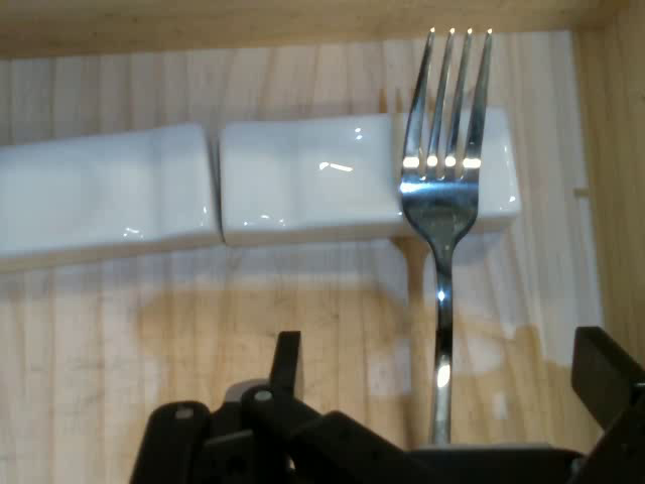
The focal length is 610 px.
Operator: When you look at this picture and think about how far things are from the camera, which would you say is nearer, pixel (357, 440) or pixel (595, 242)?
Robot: Pixel (357, 440).
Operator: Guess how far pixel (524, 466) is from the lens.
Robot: 102 millimeters.
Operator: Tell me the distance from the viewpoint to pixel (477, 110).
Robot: 206 millimeters.
